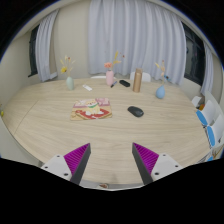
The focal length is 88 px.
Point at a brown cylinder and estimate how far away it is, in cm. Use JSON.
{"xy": [137, 80], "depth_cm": 67.5}
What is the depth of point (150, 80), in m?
1.315
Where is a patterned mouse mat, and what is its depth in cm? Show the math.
Location: (91, 111)
Edges: (72, 110), (110, 107)
Apparent size = sqrt((110 - 72)^2 + (110 - 107)^2) = 38 px
Physical size: about 25.3 cm
Distance = focal length * physical size / apparent size = 88 * 25.3 / 38 = 58.6 cm
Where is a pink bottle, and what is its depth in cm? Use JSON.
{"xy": [109, 76], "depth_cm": 75.8}
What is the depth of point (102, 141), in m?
0.390
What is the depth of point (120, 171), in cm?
28.4
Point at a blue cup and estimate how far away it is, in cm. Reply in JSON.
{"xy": [160, 92], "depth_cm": 64.1}
